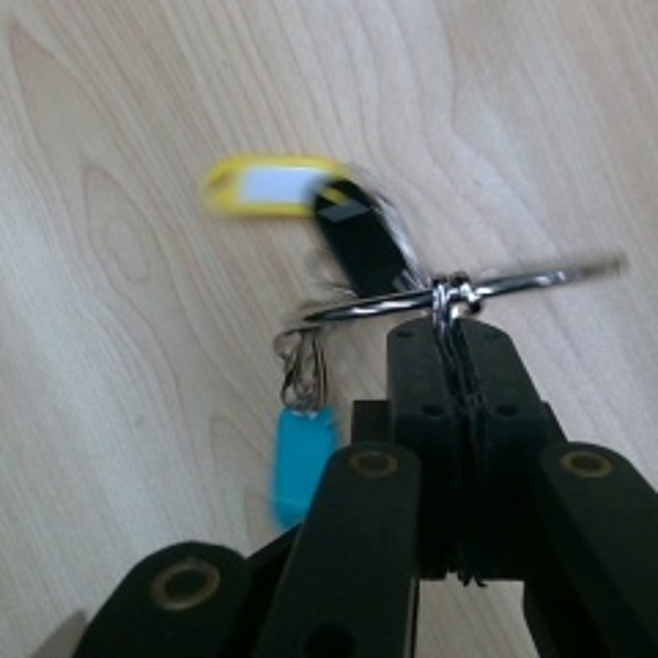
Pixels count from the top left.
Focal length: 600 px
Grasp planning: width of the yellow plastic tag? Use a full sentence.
The width across the yellow plastic tag works out to 1.9 cm.

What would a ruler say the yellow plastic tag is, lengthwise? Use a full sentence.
Based on the photo, the length of the yellow plastic tag is estimated at 4.0 cm.

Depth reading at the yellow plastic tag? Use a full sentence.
From where the picture was taken, the yellow plastic tag is about 20.0 cm away.

